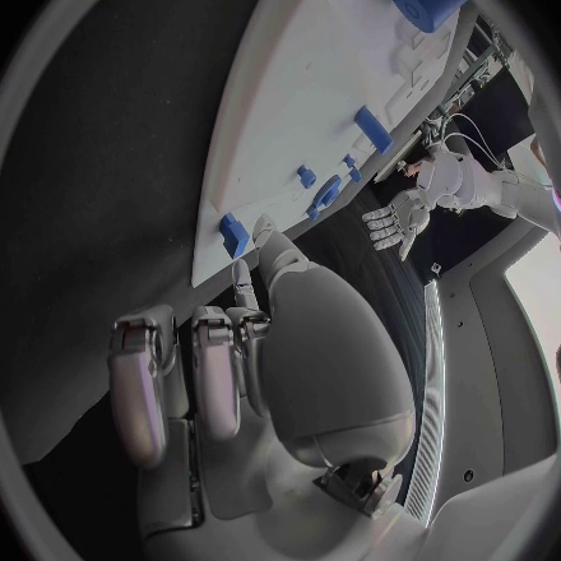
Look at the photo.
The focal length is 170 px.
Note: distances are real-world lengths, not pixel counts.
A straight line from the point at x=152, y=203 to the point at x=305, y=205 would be 250 mm long.
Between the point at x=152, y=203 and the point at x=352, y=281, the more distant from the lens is the point at x=352, y=281.
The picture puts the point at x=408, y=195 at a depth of 334 mm.
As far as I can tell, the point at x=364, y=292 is 1126 mm from the camera.
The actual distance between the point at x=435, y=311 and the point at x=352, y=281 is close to 1884 mm.
